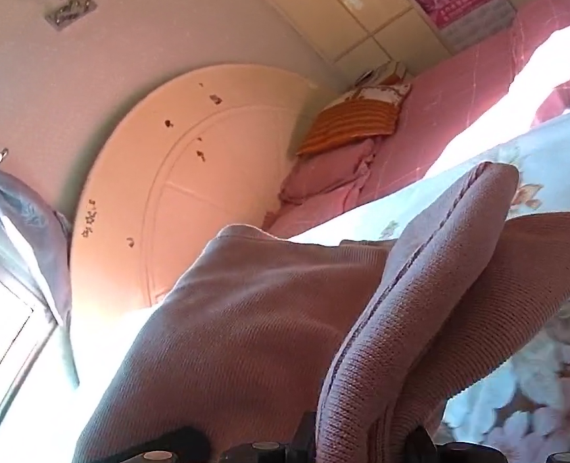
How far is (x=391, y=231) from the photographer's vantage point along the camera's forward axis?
0.487 m

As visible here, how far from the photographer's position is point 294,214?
1.724 metres

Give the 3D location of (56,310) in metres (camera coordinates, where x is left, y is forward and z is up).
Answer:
(0.600, 1.174, -0.183)

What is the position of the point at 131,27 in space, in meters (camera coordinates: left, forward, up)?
(0.634, 1.801, 0.830)

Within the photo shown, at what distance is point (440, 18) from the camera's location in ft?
7.350

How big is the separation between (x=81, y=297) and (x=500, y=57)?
1495mm

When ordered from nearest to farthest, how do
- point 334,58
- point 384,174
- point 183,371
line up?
1. point 183,371
2. point 384,174
3. point 334,58

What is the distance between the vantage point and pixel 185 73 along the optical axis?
1906 mm

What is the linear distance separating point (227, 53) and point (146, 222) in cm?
101.6

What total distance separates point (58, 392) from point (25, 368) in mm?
112

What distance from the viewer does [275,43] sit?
237.0 centimetres

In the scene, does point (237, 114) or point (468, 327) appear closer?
point (468, 327)

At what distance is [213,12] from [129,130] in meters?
0.940

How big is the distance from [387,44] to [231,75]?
0.931 metres

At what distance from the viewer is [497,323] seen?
11.2 cm

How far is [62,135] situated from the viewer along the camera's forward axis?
1453 mm

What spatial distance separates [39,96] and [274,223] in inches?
37.89

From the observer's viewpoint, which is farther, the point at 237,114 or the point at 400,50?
the point at 400,50

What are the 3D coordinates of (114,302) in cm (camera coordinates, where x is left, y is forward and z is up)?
(47.0, 128.5, -17.8)

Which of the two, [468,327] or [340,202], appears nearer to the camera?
[468,327]

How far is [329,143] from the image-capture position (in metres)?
1.810

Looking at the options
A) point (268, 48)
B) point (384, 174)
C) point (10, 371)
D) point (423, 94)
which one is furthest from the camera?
point (268, 48)

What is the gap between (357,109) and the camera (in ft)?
6.031
